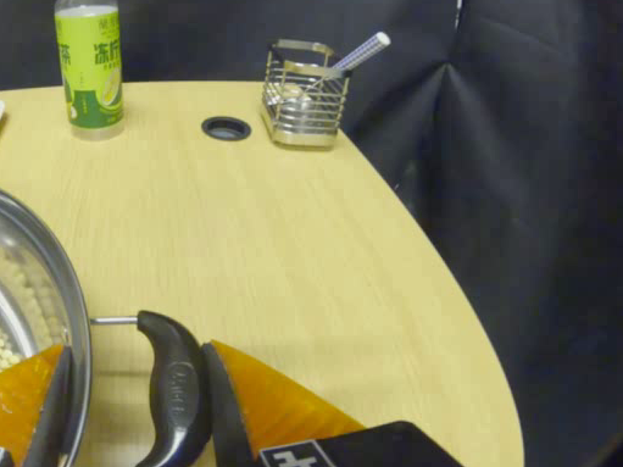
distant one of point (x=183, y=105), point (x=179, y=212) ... point (x=183, y=105)
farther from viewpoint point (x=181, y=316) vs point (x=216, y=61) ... point (x=216, y=61)
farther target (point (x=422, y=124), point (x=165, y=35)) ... point (x=422, y=124)
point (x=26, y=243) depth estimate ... 6 in
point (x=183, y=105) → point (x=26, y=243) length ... 14 in
